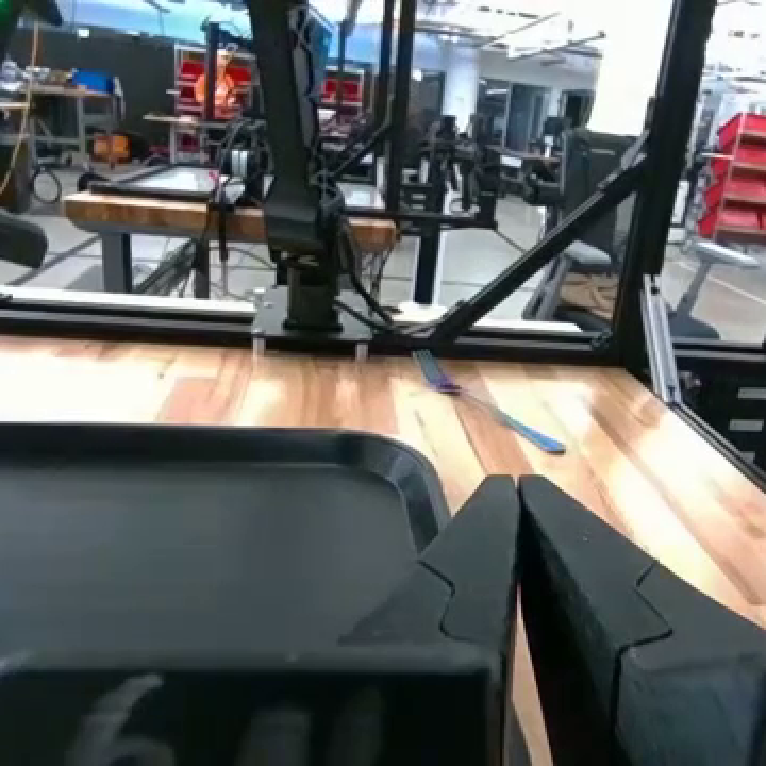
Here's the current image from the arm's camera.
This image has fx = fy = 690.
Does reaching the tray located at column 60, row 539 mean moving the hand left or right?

left

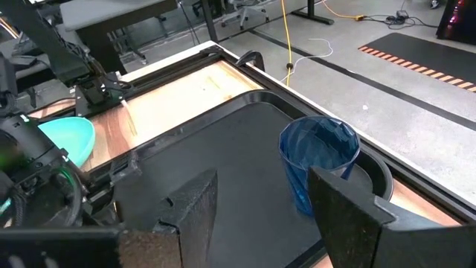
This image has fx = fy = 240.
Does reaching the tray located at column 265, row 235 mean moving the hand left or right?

right

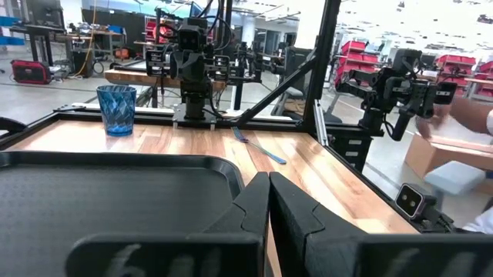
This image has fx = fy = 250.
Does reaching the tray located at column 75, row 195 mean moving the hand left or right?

left

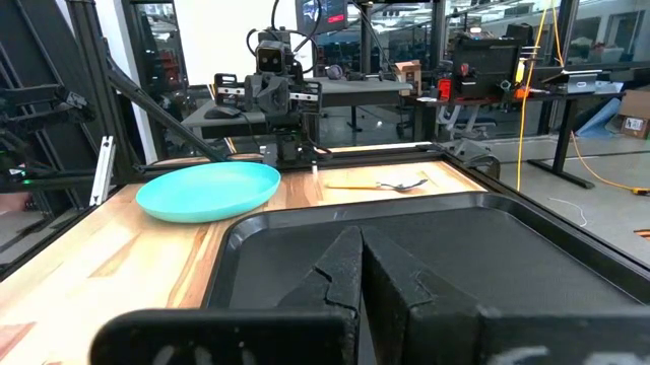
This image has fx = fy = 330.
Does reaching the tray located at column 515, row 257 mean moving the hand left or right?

right

